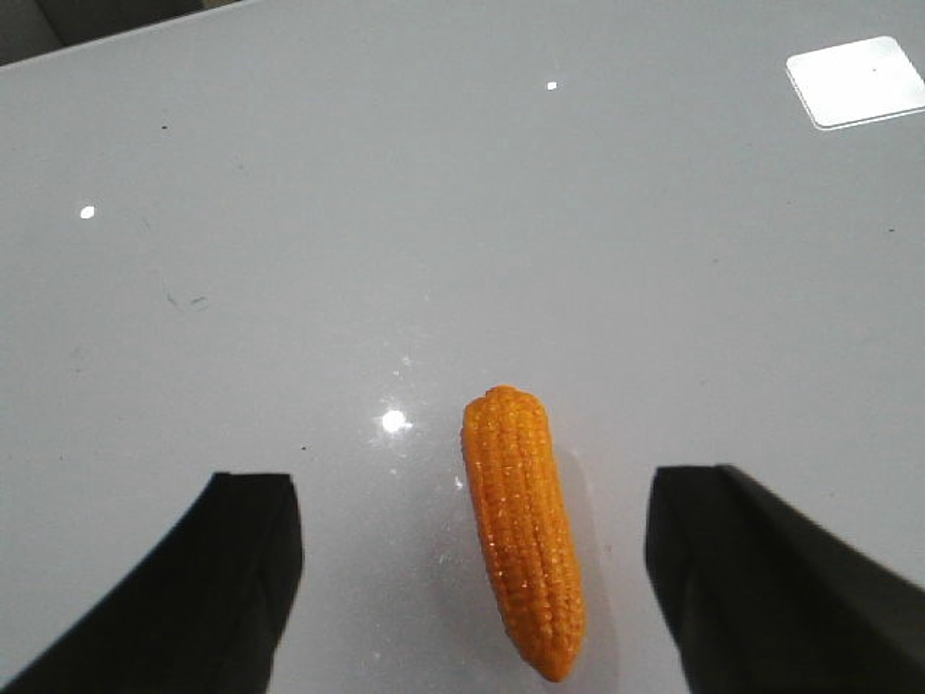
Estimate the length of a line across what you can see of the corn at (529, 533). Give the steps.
Physical size ≈ 4.2 cm
Endpoints: (481, 544), (570, 524)
Size in the image = √((570 - 481)² + (544 - 524)²) = 91 px
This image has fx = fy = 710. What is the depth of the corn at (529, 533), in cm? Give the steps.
Distance = focal length · physical size / size in the image = 710 · 4.2 / 91 = 32.8 cm
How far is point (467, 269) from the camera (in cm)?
47.1
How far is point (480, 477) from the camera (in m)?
0.340
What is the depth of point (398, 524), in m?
0.381
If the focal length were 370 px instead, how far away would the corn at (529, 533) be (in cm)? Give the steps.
Distance = focal length · physical size / size in the image = 370 · 4.2 / 91 = 17.1 cm
